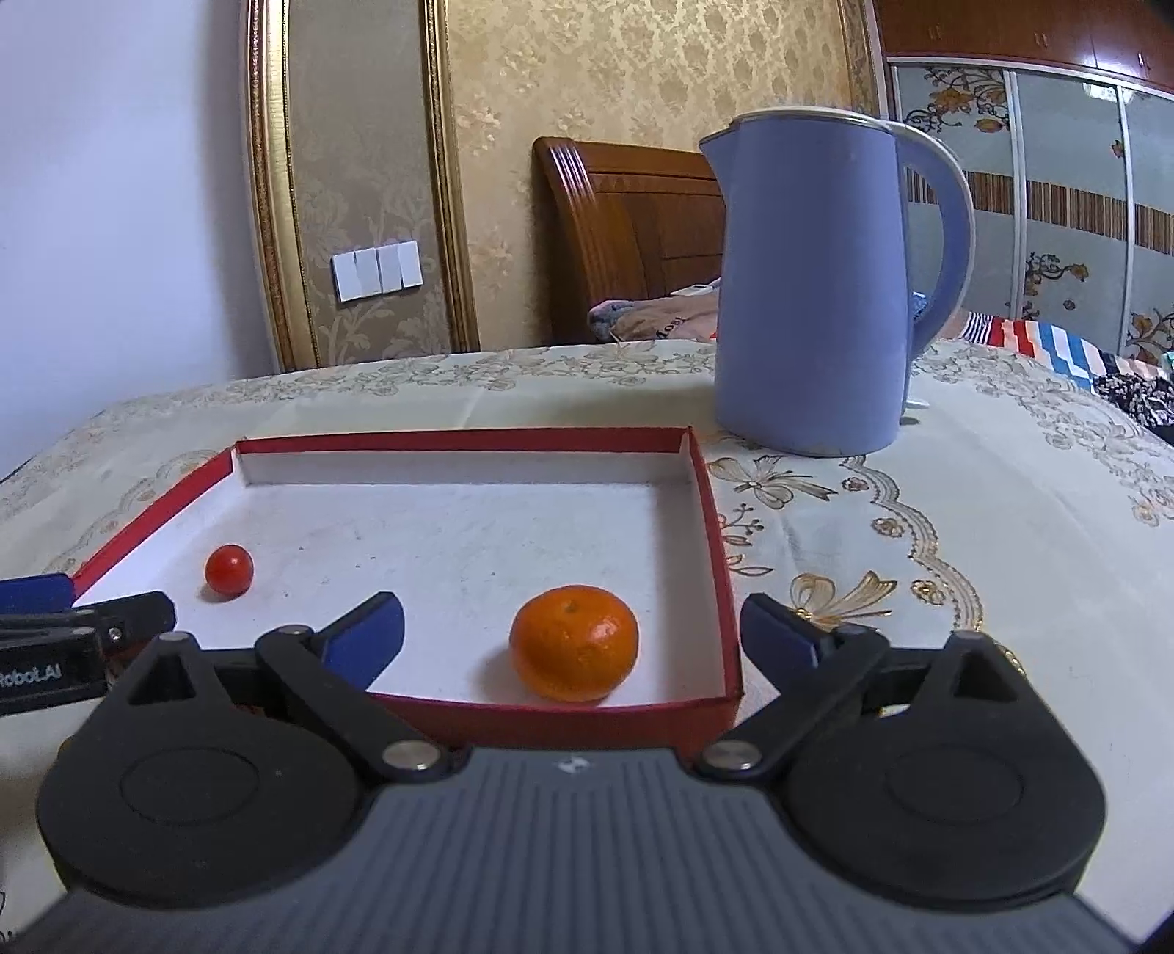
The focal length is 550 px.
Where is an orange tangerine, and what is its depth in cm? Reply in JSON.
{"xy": [574, 643], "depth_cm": 16.9}
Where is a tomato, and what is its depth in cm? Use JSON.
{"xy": [229, 569], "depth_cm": 23.3}
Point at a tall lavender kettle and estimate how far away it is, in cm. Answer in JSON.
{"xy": [815, 287], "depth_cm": 30.7}
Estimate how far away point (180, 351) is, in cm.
80.8
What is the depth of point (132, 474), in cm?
39.7
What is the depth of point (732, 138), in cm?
30.9
